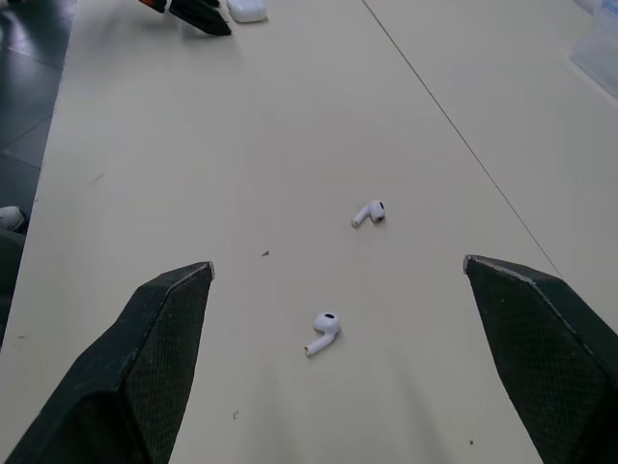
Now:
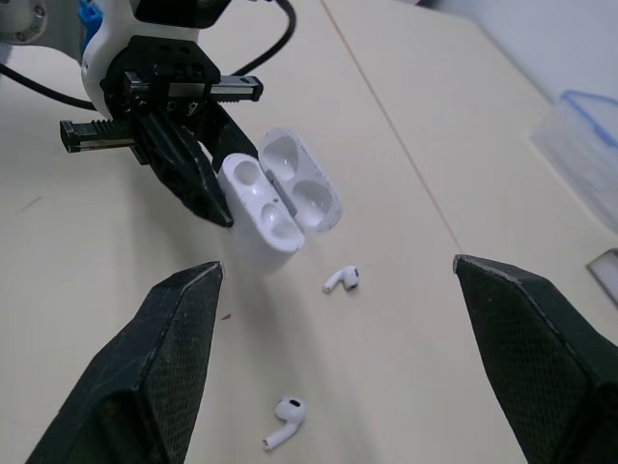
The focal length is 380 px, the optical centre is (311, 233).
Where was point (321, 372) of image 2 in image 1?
[353, 293]
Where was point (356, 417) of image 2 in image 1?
[388, 328]
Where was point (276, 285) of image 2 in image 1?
[308, 223]
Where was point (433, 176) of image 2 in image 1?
[460, 111]
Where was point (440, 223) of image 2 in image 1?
[469, 155]
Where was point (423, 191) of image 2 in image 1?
[450, 127]
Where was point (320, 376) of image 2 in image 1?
[352, 296]
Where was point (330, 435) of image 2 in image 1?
[364, 343]
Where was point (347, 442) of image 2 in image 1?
[380, 348]
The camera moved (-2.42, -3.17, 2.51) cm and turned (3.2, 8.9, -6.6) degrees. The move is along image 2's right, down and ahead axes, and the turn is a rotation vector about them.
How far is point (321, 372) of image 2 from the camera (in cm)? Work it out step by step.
Same point in image 1: (353, 293)
Lens distortion: small
With the camera's turn undone = (353, 293) rotated by (-3.2, -8.9, 6.6) degrees = (286, 316)
Parallax in y = 316 - 372 = -56 px
Pixels from centre = 316 - 233 = 83 px
Depth = (focal length * move down - pixels from centre * move ahead) / parallax = (380 * (-3.17) - 83 * 2.51) / (-56) = (-1204.6 - 208.33) / (-56) = -1412.93 / (-56) = 25.2 cm
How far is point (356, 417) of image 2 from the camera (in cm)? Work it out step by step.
Same point in image 1: (388, 328)
Lens distortion: small
With the camera's turn undone = (388, 328) rotated by (-3.2, -8.9, 6.6) degrees = (316, 354)
Parallax in y = 354 - 417 = -63 px
Pixels from centre = 354 - 233 = 121 px
Depth = (focal length * move down - pixels from centre * move ahead) / parallax = (380 * (-3.17) - 121 * 2.51) / (-63) = (-1204.6 - 303.71) / (-63) = -1508.31 / (-63) = 23.9 cm
